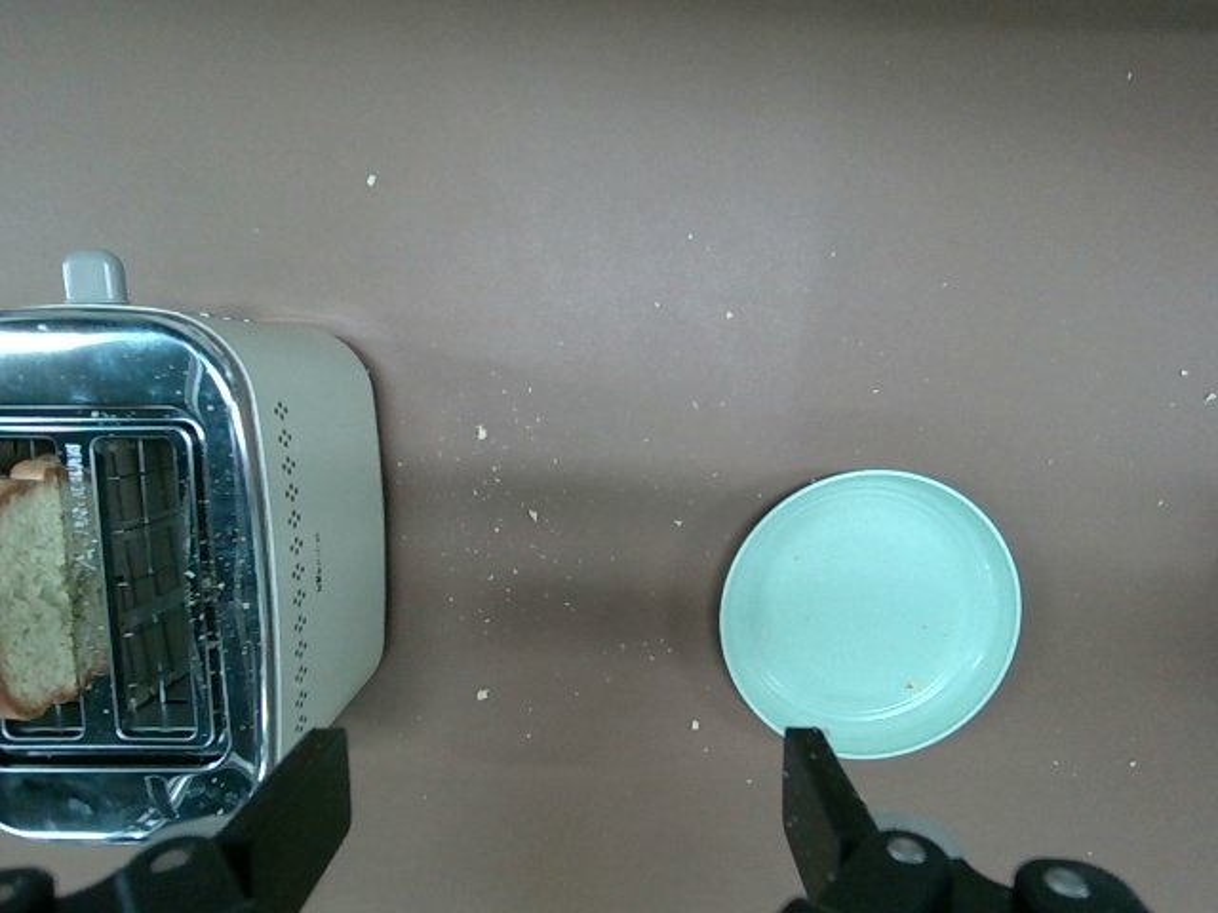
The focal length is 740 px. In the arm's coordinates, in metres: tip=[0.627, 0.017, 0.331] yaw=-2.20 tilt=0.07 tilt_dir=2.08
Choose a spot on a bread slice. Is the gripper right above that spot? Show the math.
Bread slice: pixel (52, 609)
Spot straight below the gripper: (615, 480)
Error right in the picture ≈ -0.237 m
Error up in the picture ≈ -0.020 m
Picture right, in the arm's axes = (cos(yaw), sin(yaw)) = (cos(-2.20), sin(-2.20)) = (-0.589, -0.808)
Picture up, in the arm's axes = (-sin(yaw), cos(yaw)) = (0.808, -0.589)
Move = error right × picture right + error up × picture up = -0.237 × (-0.589, -0.808) + (-0.020) × (0.808, -0.589) = (0.123, 0.203) m
Goal = tip + move = (0.627, 0.017) + (0.123, 0.203) = (0.750, 0.220) m
Distance to move = √(0.123² + 0.203²) = 0.237 m
Lined up (within 0.02 m)? 0.237 ≥ 0.02, so no
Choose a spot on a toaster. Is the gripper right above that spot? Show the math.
Toaster: pixel (214, 438)
Spot straight below the gripper: (615, 480)
Error right in the picture ≈ -0.165 m
Error up in the picture ≈ 0.052 m
Picture right, in the arm's axes = (cos(yaw), sin(yaw)) = (cos(-2.20), sin(-2.20)) = (-0.589, -0.808)
Picture up, in the arm's axes = (-sin(yaw), cos(yaw)) = (0.808, -0.589)
Move = error right × picture right + error up × picture up = -0.165 × (-0.589, -0.808) + 0.052 × (0.808, -0.589) = (0.139, 0.103) m
Goal = tip + move = (0.627, 0.017) + (0.139, 0.103) = (0.766, 0.120) m
Distance to move = √(0.139² + 0.103²) = 0.173 m
Lined up (within 0.02 m)? 0.173 ≥ 0.02, so no
